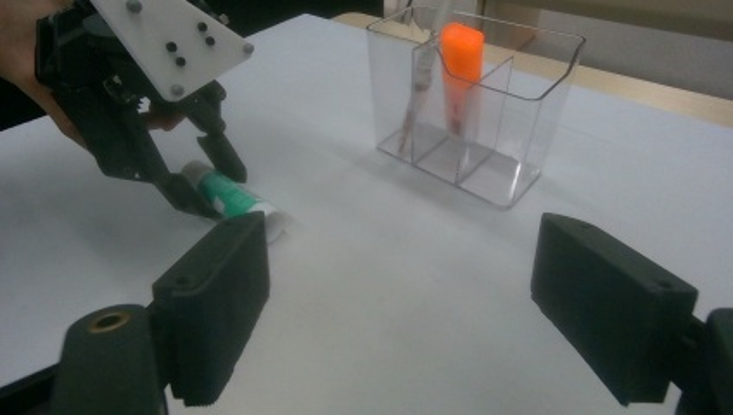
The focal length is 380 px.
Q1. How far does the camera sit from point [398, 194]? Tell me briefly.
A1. 28.5 cm, roughly.

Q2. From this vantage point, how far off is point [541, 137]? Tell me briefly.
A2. Close to 24.1 cm.

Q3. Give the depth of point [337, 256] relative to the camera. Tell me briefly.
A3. Maybe 24.7 cm.

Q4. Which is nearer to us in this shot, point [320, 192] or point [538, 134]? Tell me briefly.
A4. Point [538, 134] is nearer the lens.

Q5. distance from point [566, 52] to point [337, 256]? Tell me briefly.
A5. The distance is about 19.2 cm.

